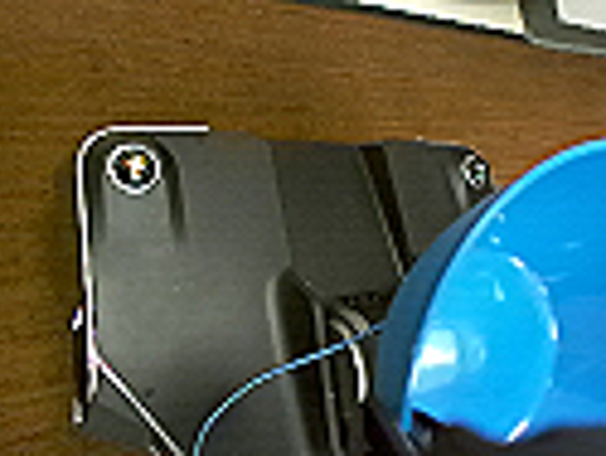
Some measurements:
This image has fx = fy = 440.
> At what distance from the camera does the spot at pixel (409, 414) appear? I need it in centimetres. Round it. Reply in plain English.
It's roughly 13 centimeters from the lens.
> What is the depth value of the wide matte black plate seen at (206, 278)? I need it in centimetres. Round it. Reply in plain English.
48 centimeters or so.
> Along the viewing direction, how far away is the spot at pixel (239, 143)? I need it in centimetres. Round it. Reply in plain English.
56 centimeters.
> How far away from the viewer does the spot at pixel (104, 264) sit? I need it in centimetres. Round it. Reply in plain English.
Maybe 45 centimeters.
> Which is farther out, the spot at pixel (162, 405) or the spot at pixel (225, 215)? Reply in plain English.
That would be the spot at pixel (225, 215).
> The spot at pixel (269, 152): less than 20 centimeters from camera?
nope
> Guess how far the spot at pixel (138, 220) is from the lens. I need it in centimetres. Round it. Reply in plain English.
I'd say 47 centimeters.
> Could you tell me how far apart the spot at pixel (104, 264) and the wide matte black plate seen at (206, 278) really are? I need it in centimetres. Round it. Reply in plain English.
The distance is about 10 centimeters.
